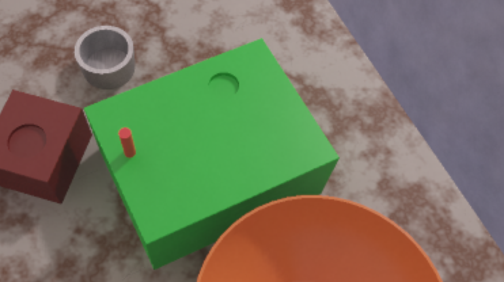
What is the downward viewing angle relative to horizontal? 61°
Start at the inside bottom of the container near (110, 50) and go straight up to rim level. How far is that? 24 mm
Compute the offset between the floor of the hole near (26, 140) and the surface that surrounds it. 4 mm
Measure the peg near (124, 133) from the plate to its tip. 28 mm
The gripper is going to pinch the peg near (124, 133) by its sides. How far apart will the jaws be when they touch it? 8 mm
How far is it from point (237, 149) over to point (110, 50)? 184 mm
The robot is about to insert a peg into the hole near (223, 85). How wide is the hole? 23 mm
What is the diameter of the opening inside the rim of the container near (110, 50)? 43 mm
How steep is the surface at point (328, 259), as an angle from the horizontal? 41°
